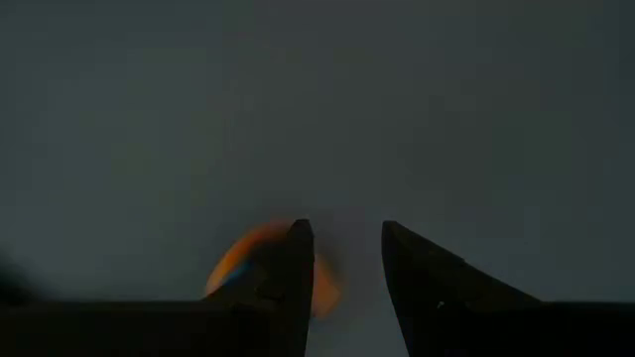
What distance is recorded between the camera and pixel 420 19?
12.2cm

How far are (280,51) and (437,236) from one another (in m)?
0.103

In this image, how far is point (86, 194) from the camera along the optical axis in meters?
0.164

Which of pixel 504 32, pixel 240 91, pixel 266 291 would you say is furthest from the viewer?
pixel 240 91

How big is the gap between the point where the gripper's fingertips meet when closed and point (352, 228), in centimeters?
3.6

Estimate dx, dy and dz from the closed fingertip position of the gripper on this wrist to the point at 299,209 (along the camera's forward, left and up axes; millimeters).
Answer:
(37, 19, 6)

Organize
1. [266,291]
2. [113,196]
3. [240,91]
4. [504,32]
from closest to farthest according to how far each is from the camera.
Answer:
[266,291] < [504,32] < [240,91] < [113,196]

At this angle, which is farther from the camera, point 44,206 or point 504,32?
point 44,206

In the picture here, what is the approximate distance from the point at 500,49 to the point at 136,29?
0.496 feet

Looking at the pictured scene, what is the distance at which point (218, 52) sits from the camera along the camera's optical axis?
0.137m

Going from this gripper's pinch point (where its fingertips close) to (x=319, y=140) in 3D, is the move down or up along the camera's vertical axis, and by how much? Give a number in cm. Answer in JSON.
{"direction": "up", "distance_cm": 3.7}

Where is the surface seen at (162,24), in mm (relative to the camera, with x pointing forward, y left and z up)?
(138, 68, 68)

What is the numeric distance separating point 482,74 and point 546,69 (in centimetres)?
2.2

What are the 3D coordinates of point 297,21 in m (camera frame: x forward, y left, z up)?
(0.129, 0.009, 0.065)

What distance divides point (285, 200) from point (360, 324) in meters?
0.071

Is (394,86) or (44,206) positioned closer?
(394,86)

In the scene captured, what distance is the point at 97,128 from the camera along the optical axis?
15.4 cm

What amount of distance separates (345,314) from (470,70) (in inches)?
4.75

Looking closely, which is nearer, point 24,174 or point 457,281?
point 457,281

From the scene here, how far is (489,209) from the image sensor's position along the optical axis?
0.437 ft

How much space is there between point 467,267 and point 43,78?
19.7 centimetres

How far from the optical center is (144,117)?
0.149m

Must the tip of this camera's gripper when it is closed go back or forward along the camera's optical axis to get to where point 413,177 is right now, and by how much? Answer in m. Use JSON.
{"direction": "forward", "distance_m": 0.026}

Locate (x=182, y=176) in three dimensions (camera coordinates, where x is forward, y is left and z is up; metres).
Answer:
(0.152, 0.066, 0.003)

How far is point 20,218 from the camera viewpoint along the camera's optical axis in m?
0.174

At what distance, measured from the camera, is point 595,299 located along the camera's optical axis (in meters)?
0.134

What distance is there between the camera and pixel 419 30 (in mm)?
123
